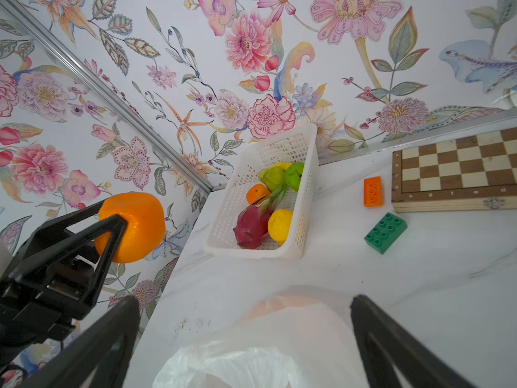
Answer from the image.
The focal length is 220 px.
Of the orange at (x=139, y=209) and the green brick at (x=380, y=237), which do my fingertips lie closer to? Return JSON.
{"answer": "orange"}
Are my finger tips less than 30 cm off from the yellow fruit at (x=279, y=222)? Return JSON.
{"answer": false}
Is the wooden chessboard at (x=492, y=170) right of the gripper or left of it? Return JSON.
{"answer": "right"}
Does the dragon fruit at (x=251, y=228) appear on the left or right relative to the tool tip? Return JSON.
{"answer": "right"}
